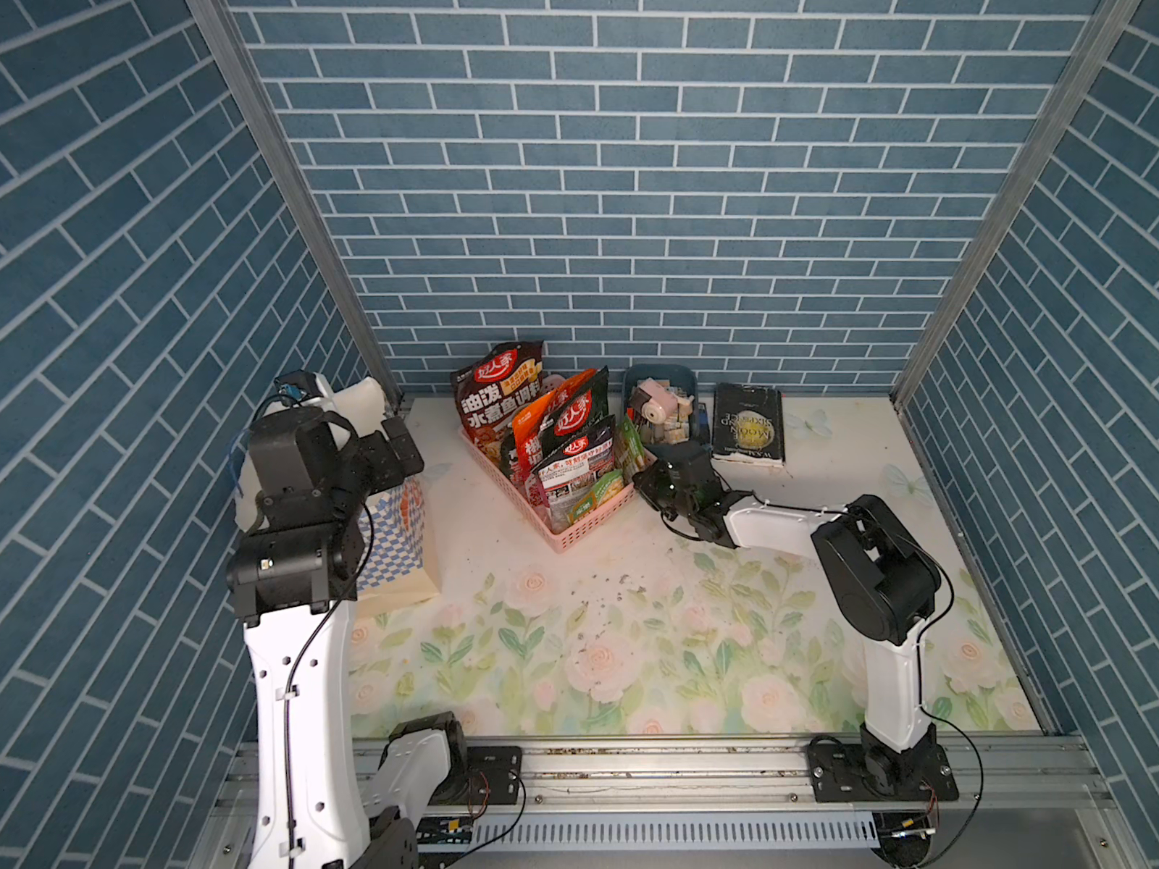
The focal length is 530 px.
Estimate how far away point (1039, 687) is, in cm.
87.2
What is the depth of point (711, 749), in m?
0.787
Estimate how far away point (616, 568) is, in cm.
97.0
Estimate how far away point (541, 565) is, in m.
0.969
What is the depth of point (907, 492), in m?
1.085
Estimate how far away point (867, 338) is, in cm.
116.7
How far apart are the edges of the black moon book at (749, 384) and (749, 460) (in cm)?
20.9
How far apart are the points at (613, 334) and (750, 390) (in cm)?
34.3
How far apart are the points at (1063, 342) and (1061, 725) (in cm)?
59.3
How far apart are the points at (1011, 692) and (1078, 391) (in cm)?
47.4
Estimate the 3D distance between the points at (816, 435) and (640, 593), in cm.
54.4
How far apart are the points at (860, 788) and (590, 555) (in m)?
0.536
